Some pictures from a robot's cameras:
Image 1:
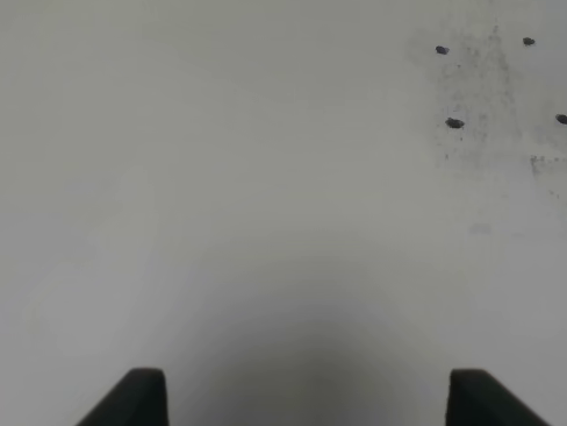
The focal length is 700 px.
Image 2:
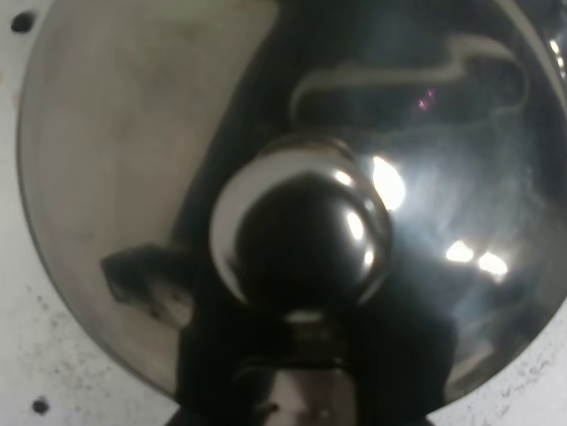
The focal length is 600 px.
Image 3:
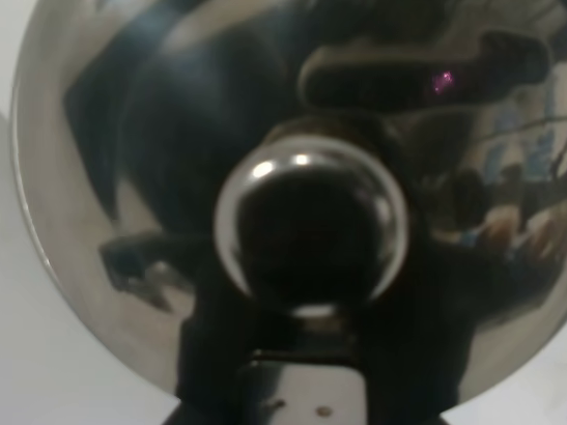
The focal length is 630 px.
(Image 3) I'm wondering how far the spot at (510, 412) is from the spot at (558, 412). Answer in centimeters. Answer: Roughly 2.5 centimeters.
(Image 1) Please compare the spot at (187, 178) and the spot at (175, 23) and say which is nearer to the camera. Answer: The spot at (187, 178).
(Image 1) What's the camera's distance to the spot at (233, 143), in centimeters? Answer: Roughly 41.8 centimeters.
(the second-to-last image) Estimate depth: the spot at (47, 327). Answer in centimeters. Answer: Roughly 25.1 centimeters.
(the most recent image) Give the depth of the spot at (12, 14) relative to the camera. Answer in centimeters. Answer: Roughly 30.4 centimeters.
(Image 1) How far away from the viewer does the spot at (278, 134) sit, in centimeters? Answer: Roughly 42.4 centimeters.
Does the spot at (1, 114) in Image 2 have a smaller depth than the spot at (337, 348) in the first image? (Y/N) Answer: Y.
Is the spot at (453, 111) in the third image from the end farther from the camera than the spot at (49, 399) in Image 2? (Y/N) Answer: Y.
